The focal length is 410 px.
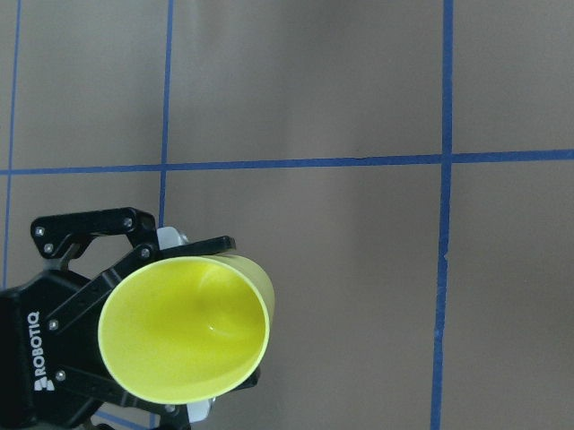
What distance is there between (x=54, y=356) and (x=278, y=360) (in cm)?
34.4

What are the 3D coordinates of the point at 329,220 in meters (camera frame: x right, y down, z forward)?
(0.050, 0.009, 0.486)

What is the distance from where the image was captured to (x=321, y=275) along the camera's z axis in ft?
1.606

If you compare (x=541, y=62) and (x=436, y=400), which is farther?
(x=436, y=400)

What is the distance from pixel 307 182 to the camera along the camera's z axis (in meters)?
0.499

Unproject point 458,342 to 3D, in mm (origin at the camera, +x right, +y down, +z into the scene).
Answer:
(176, 133, 425)

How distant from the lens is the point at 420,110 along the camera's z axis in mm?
446

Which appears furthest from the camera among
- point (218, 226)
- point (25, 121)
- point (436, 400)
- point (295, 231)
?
point (25, 121)

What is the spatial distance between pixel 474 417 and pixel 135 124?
561 millimetres

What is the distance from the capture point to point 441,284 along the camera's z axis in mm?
433

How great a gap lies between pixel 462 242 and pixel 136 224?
0.336 meters

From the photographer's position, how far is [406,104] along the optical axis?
452 millimetres

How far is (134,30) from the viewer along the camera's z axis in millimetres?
617

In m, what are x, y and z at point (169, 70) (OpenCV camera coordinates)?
(-0.165, -0.202, 0.582)

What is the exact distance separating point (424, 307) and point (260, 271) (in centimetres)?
27.6

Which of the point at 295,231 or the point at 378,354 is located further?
the point at 295,231

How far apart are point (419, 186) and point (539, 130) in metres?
0.123

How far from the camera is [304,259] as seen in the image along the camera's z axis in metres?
0.499

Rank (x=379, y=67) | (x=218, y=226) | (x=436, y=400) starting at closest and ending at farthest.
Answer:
(x=436, y=400), (x=379, y=67), (x=218, y=226)

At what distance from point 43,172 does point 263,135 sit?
16.21 inches

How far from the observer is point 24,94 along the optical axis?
73.3 centimetres

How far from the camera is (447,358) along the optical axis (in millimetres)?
429

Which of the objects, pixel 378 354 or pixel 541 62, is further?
pixel 378 354
